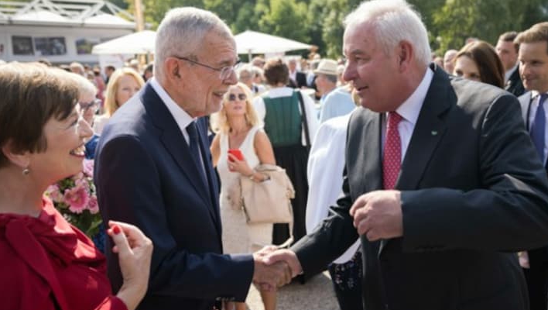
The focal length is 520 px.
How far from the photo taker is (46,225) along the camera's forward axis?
1720 mm

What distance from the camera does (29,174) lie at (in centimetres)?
173

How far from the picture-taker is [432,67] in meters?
2.32

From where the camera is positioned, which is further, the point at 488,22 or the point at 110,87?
the point at 488,22

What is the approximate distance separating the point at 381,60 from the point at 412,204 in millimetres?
714

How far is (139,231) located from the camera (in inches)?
72.5

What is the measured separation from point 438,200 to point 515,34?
5.52 meters

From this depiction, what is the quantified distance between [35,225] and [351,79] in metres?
1.38

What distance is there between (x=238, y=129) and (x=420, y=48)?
3.26 meters

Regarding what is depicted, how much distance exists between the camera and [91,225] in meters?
3.04

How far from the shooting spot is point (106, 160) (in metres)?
2.01

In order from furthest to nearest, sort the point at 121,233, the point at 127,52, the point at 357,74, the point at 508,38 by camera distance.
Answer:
the point at 127,52 > the point at 508,38 > the point at 357,74 > the point at 121,233

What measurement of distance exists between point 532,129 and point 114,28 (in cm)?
3252

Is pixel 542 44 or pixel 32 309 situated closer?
pixel 32 309

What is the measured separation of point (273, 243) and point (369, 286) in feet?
13.0

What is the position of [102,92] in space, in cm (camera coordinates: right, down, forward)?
(-576, -209, 1750)

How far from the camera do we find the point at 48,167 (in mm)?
1750

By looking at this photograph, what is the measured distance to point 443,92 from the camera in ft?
7.00

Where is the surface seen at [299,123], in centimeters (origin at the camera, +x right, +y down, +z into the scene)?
(30, -37, 612)

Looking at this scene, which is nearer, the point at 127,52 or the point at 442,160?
the point at 442,160

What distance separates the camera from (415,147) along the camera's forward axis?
2.06 meters

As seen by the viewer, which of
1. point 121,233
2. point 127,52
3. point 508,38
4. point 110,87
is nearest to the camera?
point 121,233

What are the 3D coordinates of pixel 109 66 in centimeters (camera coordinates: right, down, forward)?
(-633, -341, 2006)
